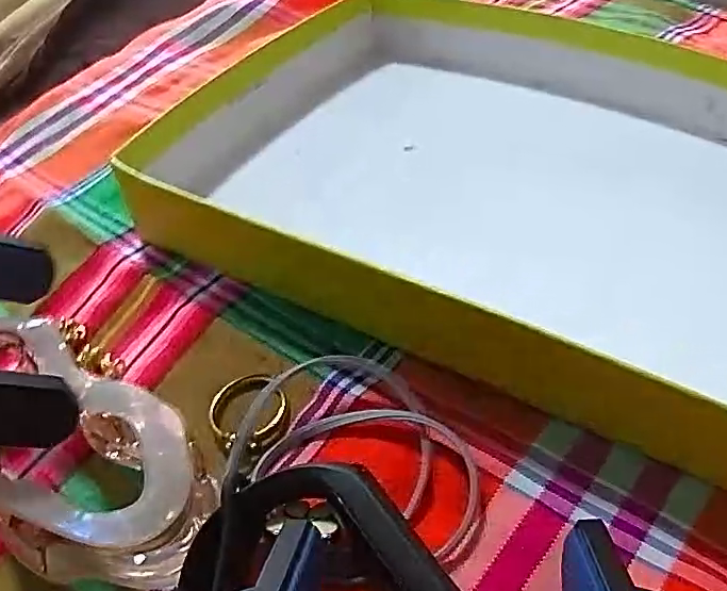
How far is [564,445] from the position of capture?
14.6cm

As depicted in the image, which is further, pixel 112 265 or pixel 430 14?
pixel 430 14

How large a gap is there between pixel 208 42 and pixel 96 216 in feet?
0.495

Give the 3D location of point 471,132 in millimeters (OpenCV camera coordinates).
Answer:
(38, -61, 235)

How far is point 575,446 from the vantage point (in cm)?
14.5

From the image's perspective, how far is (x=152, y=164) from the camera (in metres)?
0.217

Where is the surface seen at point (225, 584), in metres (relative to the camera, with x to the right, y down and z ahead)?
(-0.029, 0.056, 0.120)

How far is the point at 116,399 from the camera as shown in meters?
0.136

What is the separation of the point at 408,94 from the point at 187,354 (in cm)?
14.3

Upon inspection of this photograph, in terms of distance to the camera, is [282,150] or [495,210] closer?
[495,210]

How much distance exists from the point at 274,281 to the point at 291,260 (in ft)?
0.054

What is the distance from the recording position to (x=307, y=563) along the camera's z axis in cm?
10.2

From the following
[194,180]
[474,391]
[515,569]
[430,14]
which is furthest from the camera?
[430,14]

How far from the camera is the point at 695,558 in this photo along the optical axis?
121 mm

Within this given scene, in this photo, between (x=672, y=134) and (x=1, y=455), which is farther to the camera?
(x=672, y=134)

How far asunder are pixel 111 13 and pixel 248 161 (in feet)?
1.133

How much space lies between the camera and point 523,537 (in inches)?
5.21

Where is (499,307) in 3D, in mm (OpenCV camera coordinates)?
(37, 3, 176)

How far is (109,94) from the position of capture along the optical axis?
318 mm

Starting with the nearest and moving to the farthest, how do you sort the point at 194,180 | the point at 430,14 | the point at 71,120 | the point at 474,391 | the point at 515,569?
the point at 515,569
the point at 474,391
the point at 194,180
the point at 430,14
the point at 71,120

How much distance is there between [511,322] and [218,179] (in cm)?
14.3

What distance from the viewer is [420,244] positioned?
0.197m
